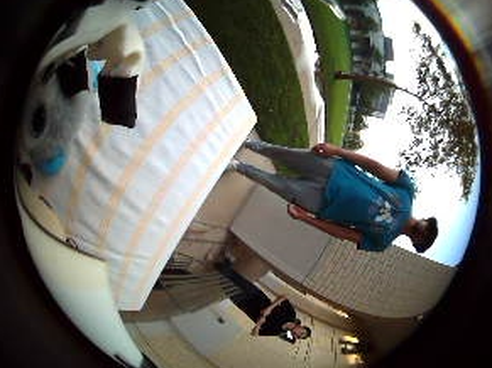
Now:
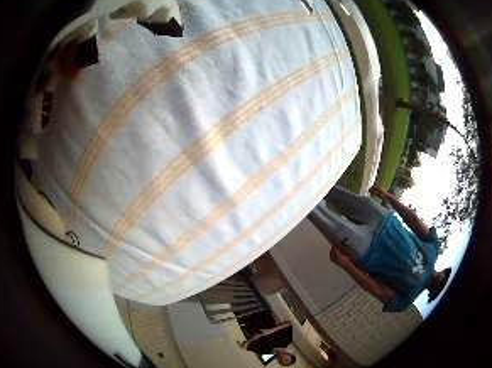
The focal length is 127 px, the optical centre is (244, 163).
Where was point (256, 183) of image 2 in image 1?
[131, 172]
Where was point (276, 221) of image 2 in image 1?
[173, 201]
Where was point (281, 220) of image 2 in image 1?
[178, 199]
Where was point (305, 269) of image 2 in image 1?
[275, 243]
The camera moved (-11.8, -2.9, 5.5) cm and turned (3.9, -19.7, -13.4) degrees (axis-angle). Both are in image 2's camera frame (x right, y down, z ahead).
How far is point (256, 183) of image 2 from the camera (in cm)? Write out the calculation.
Same point in image 1: (131, 172)
Lens distortion: too large to triangulate
Estimated depth ≈ 13.5 cm
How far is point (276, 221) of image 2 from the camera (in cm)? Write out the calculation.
Same point in image 1: (173, 201)
Lens distortion: too large to triangulate
Estimated depth ≈ 18.4 cm
